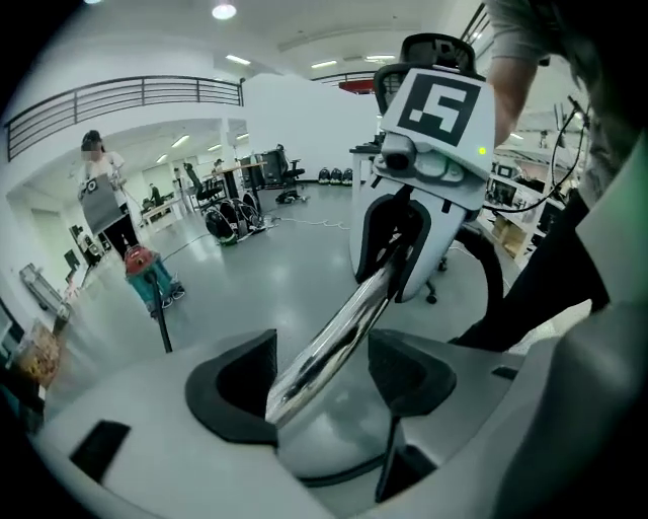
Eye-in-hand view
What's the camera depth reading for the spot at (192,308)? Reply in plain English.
It's roughly 0.84 metres from the lens.
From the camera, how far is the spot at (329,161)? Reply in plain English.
Looks like 3.74 metres.
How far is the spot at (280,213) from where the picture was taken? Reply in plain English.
About 2.20 metres.
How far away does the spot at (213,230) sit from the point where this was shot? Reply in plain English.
The depth is 1.32 metres.
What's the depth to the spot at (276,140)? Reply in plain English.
3.73 metres from the camera.
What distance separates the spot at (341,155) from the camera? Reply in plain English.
Approximately 3.58 metres.
